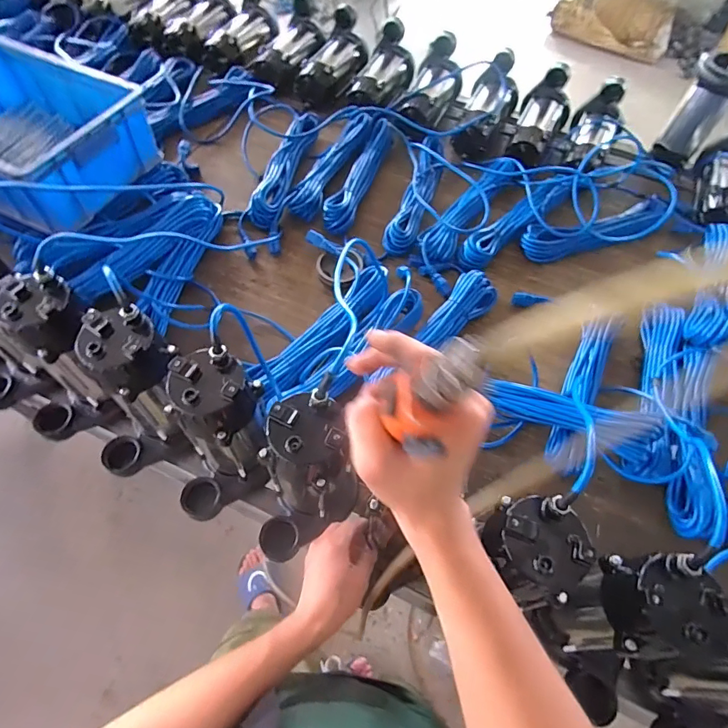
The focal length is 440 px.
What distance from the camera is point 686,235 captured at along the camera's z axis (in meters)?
0.99

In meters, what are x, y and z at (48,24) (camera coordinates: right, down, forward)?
(-0.971, -1.045, 1.361)

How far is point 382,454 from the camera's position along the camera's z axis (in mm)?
266

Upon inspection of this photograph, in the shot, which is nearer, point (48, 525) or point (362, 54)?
point (362, 54)

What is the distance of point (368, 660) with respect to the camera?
1277 mm

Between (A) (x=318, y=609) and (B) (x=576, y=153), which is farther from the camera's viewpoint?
(B) (x=576, y=153)

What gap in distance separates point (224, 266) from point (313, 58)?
2.319 ft

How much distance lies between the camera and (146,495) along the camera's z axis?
57.78 inches

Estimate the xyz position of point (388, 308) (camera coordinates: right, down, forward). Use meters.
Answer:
(0.044, -0.098, 0.782)

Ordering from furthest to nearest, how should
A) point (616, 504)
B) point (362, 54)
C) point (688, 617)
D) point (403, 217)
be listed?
point (362, 54) > point (403, 217) > point (616, 504) > point (688, 617)

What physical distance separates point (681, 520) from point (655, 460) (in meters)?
0.09

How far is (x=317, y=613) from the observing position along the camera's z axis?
0.46 metres

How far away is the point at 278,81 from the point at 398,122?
0.37 m

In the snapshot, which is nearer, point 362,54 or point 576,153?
point 576,153

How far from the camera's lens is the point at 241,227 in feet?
3.09

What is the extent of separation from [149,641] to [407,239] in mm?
1440

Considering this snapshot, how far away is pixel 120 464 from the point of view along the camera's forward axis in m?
0.64

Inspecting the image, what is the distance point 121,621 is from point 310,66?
174.9 cm

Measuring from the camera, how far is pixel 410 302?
79.7 centimetres

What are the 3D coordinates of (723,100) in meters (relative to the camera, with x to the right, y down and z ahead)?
(0.784, -0.573, 0.964)

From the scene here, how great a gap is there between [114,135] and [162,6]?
32.50 inches

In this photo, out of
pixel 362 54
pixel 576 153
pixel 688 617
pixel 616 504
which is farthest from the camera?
pixel 362 54

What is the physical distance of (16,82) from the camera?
1005 millimetres
